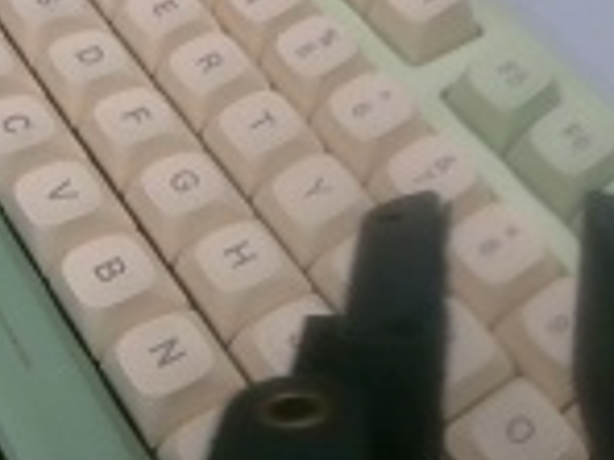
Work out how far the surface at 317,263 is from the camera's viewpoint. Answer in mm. 159 mm or so.
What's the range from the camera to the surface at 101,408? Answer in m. Its depth is about 0.143 m.
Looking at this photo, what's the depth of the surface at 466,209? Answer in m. It's 0.159 m away.
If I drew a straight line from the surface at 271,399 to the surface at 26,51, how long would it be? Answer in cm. It comes to 13.7 cm.
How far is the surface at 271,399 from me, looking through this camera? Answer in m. It's roughly 0.075 m from the lens.
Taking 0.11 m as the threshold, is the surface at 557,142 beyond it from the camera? yes
